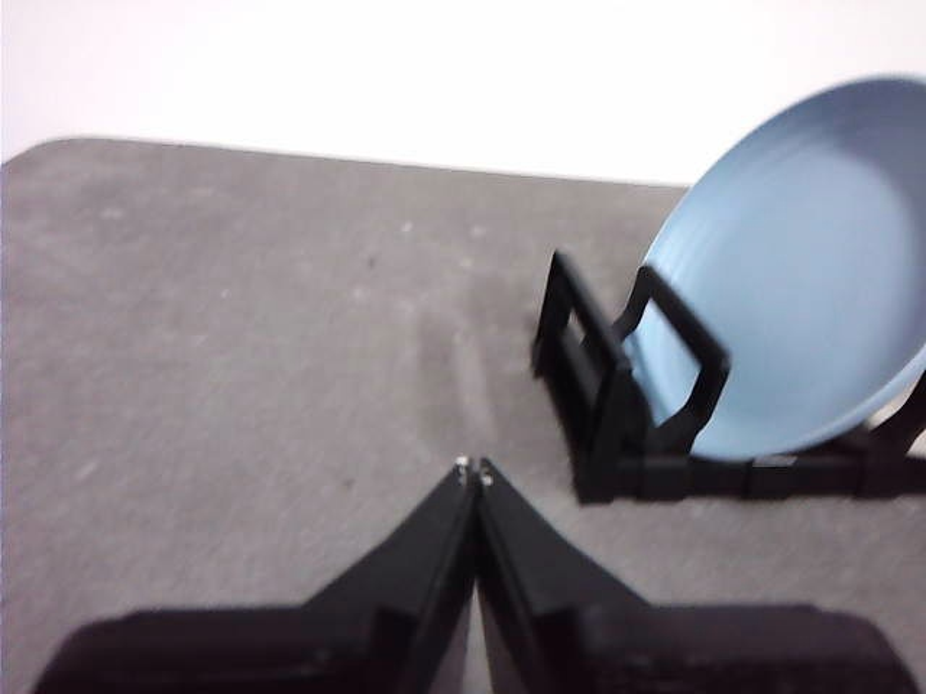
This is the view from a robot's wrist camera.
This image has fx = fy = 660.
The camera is 217 mm above the table.
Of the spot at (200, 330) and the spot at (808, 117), the spot at (808, 117) is higher.
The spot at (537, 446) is 0 mm above the table.
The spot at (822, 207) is 124 mm above the table.
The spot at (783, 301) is 79 mm above the table.
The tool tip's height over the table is 128 mm.
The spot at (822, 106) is 168 mm above the table.
